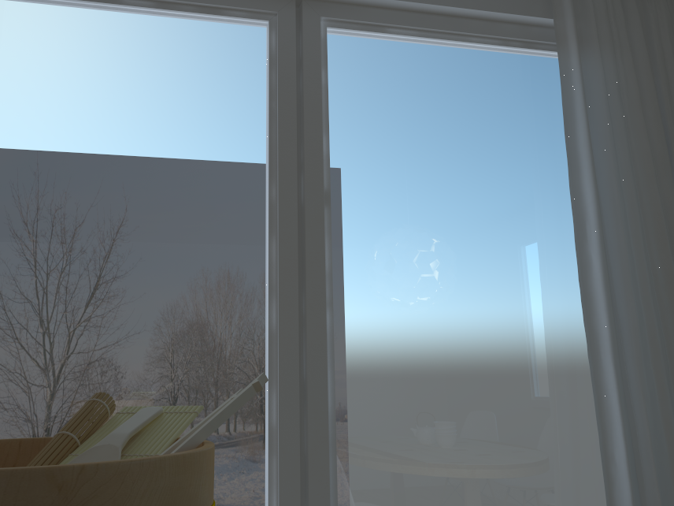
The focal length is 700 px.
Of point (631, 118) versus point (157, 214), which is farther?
point (631, 118)

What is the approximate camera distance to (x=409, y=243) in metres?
2.38

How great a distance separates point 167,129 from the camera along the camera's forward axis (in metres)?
2.22

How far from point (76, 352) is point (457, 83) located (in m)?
1.60

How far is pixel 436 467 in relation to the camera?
7.43 feet

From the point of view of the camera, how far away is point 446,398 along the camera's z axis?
232cm

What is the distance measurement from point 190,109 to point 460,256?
104cm

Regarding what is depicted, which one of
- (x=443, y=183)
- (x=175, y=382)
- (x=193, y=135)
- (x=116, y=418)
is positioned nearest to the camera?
(x=116, y=418)

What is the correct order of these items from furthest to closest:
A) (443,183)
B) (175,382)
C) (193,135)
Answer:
1. (443,183)
2. (193,135)
3. (175,382)

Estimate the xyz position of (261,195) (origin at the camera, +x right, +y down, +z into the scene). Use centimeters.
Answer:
(-25, -19, 227)

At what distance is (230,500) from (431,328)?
0.82m

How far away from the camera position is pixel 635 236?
7.90ft

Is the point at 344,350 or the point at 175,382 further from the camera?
the point at 344,350

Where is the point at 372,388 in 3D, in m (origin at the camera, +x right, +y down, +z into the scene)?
(0.11, 0.42, 2.25)

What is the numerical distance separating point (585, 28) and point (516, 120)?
0.43 meters

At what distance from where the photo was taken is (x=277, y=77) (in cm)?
233

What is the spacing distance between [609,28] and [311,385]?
1695 millimetres

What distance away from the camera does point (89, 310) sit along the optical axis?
206 cm

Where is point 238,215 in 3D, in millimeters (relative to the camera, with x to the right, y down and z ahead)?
(-318, -121, 2234)

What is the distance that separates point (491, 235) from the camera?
2.47m

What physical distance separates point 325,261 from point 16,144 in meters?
1.03

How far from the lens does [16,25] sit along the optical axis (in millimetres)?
2146

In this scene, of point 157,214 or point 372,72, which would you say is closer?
point 157,214
